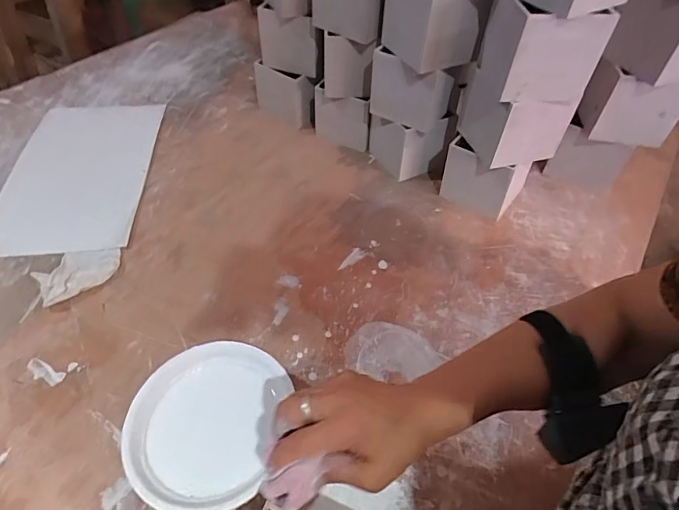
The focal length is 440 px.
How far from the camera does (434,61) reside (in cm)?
61.2

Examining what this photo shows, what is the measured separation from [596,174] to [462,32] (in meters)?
0.368

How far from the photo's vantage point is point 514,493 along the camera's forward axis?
1.522 ft

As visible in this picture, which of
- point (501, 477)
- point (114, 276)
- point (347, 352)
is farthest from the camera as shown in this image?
point (114, 276)

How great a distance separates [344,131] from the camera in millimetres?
838

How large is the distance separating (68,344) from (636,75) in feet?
2.863

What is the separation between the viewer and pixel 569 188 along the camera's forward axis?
0.775m

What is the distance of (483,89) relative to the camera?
2.057 feet

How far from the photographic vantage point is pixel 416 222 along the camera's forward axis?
28.53 inches

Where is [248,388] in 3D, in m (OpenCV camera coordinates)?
(-0.102, 0.149, 0.495)

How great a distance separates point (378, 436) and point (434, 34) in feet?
1.662

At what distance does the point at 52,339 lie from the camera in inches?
22.70

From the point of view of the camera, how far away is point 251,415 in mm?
479

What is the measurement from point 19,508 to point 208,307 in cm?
28.3

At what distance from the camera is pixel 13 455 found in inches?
19.02

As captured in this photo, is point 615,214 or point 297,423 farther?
point 615,214

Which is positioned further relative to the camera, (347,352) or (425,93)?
(425,93)

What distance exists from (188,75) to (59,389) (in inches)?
30.72

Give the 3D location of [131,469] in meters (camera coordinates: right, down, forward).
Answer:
(-0.201, 0.208, 0.429)

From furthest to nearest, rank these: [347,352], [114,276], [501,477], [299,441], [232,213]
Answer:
[232,213], [114,276], [347,352], [501,477], [299,441]

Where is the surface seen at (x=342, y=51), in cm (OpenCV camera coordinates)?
(0.4, -33.8, 71.9)

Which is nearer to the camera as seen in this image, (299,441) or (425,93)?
(299,441)

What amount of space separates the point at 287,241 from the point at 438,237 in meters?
0.243
